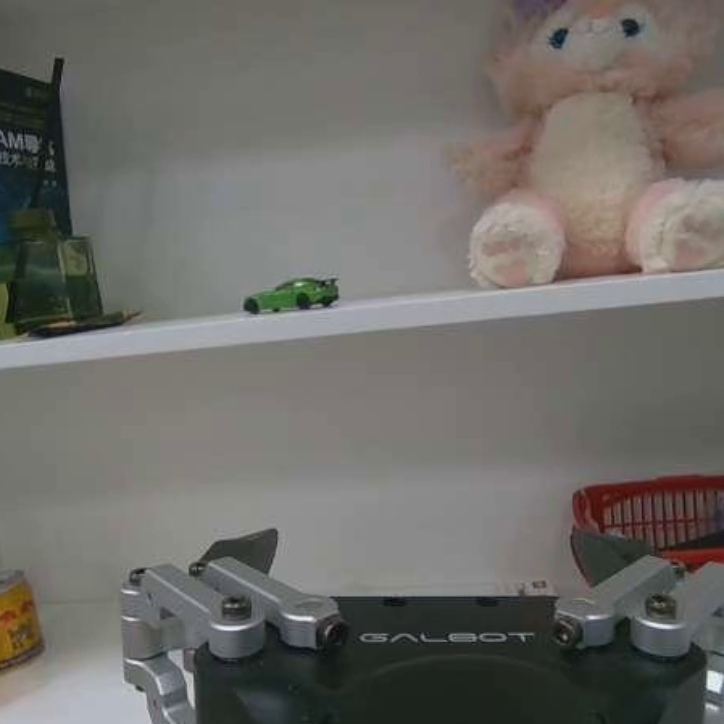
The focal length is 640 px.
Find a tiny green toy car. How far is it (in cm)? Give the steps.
Pixel: (292, 294)
Endpoints: (244, 300), (337, 289)
Span in pixels = √((337 - 244)² + (300 - 289)²) = 94 px
Real span ≈ 7.9 cm
Distance = focal length · real span / span in pixels = 640 · 7.9 / 94 = 53.8 cm
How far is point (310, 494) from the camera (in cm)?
74.2
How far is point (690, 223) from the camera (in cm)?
43.2
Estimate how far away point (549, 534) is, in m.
0.721
